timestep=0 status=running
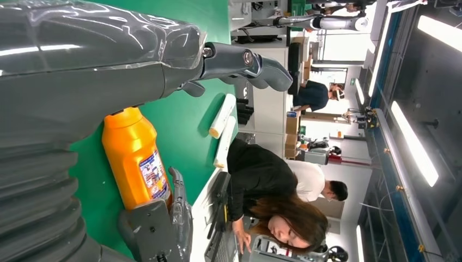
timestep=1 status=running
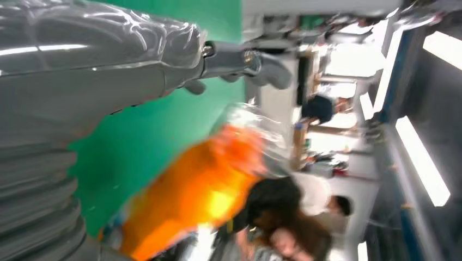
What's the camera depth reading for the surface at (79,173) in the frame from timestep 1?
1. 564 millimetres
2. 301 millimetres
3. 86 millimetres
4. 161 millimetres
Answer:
2
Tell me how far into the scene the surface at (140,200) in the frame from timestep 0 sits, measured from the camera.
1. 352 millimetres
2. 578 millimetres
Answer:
1
